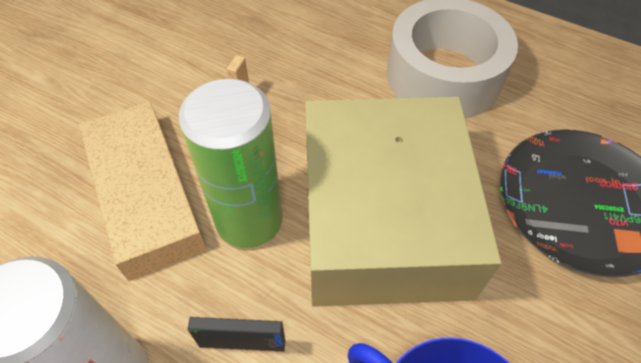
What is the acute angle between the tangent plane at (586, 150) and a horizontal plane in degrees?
26
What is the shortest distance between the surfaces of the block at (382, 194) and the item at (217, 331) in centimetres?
3.0
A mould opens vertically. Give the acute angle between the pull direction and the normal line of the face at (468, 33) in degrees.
90
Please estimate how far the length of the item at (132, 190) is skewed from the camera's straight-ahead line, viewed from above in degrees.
25
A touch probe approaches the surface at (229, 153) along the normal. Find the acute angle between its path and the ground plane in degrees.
0
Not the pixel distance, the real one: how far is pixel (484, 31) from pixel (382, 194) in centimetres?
22.4
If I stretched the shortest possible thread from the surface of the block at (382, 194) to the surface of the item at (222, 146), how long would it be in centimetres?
2.1
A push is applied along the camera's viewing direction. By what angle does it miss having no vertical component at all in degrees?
57
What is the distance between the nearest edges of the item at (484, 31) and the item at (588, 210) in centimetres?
4.9
